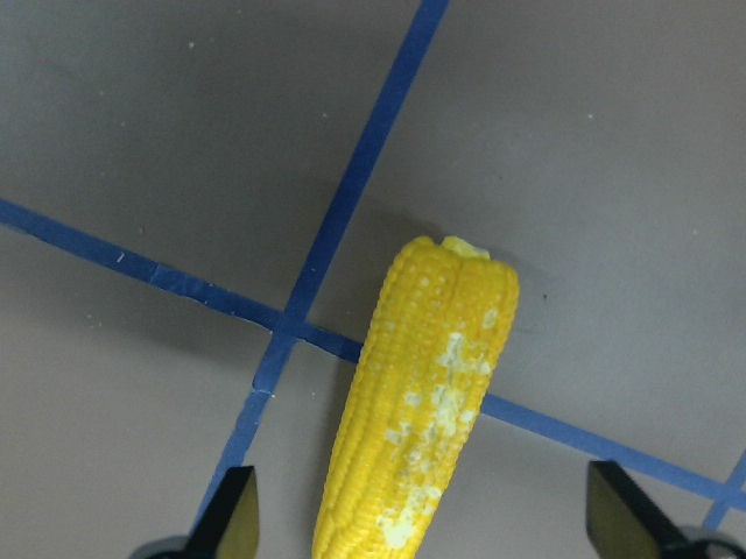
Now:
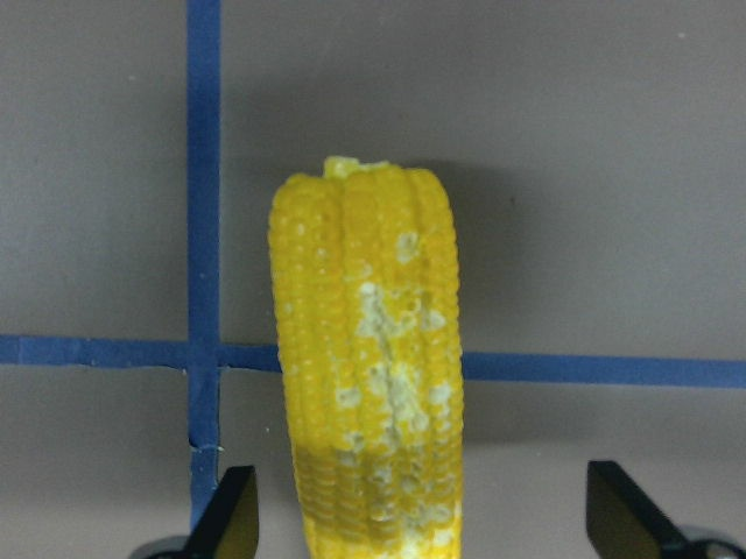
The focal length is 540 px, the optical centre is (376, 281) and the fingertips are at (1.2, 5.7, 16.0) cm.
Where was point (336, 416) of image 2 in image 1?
[398, 408]
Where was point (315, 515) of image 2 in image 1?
[349, 467]
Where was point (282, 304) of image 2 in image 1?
[386, 321]
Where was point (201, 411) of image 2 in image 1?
[270, 364]
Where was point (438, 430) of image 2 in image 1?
[457, 439]
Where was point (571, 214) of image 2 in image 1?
[578, 321]
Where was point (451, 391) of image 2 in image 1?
[472, 416]
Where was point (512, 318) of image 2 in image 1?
[510, 374]
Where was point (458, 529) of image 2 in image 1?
[434, 507]
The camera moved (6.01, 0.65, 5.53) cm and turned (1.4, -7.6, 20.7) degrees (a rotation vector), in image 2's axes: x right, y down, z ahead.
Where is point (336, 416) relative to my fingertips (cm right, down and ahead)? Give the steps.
In image 1: (398, 408)
Lens distortion: small
Corrected for the turn = (398, 408) rotated by (-1.4, 7.6, -20.7) degrees = (517, 395)
Shift in x = 517 - 336 = 181 px
Pixels from centre = 517 - 376 = 141 px
Depth = (focal length · move right - pixels from centre · move ahead) / shift = (540 · 6.01 - 141 · 5.53) / 181 = (3245.4 - 779.73) / 181 = 2465.67 / 181 = 13.6 cm
Right of the camera = (x - centre x) · depth / focal length = (336 - 376) · 13.6 / 540 = -1.0 cm
Down from the camera = (y - centre y) · depth / focal length = (416 - 281) · 13.6 / 540 = 3.4 cm
Offset = (right, down, depth) - fingertips = (-1.0, 3.4, 13.6) - (1.2, 5.7, 16.0) = (-2.2, -2.3, -2.4) cm
Would the fingertips close on that exact spot? no
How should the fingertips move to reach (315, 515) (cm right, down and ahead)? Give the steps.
In image 1: (349, 467)
Lens distortion: small
Corrected for the turn = (349, 467) rotated by (-1.4, 7.6, -20.7) degrees = (491, 468)
Shift in x = 491 - 315 = 176 px
Pixels from centre = 491 - 376 = 115 px
Depth = (focal length · move right - pixels from centre · move ahead) / shift = (540 · 6.01 - 115 · 5.53) / 176 = (3245.4 - 635.95) / 176 = 2609.45 / 176 = 14.8 cm
Right of the camera = (x - centre x) · depth / focal length = (315 - 376) · 14.8 / 540 = -1.7 cm
Down from the camera = (y - centre y) · depth / focal length = (515 - 281) · 14.8 / 540 = 6.4 cm
Offset = (right, down, depth) - fingertips = (-1.7, 6.4, 14.8) - (1.2, 5.7, 16.0) = (-2.9, 0.7, -1.2) cm
Would the fingertips close on that exact spot? maybe
